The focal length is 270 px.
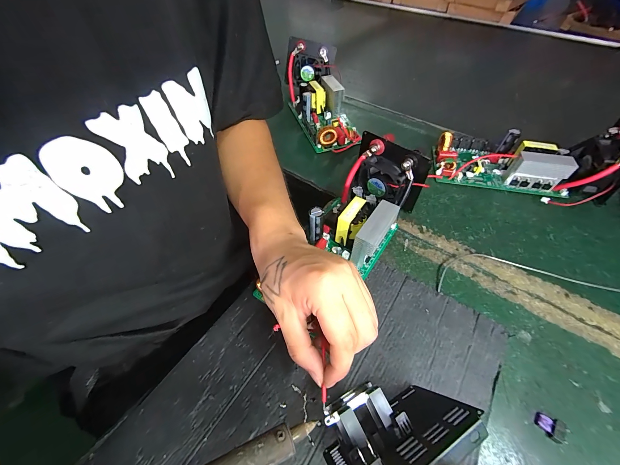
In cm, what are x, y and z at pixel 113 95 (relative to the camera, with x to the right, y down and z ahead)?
(-11.7, -8.1, 15.9)

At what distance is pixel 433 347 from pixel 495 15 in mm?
1246

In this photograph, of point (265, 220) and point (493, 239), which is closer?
point (265, 220)

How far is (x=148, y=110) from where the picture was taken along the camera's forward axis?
179mm

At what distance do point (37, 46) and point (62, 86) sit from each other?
18 mm

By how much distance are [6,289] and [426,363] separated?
1.097 feet

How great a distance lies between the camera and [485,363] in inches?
10.14

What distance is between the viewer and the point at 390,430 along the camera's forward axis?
0.621 feet

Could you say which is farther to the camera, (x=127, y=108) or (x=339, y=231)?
(x=339, y=231)

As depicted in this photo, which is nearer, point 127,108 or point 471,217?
point 127,108

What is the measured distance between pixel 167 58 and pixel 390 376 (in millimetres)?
313

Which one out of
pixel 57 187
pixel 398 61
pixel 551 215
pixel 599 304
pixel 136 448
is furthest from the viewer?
pixel 398 61

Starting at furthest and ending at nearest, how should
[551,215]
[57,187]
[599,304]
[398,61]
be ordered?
[398,61] > [551,215] > [599,304] > [57,187]

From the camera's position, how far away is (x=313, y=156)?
0.471 metres

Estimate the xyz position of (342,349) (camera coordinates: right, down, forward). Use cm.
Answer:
(2.3, 8.3, 19.0)

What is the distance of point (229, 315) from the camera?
0.292m

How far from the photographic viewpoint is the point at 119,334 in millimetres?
262

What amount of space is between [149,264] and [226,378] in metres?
0.127

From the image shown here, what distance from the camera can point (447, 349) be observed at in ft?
0.875

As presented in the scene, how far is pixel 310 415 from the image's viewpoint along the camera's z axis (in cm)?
23.6

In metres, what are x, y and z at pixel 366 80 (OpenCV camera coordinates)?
(0.272, -0.731, 1.288)

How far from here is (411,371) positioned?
25.6 cm

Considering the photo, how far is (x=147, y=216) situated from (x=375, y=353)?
241 millimetres
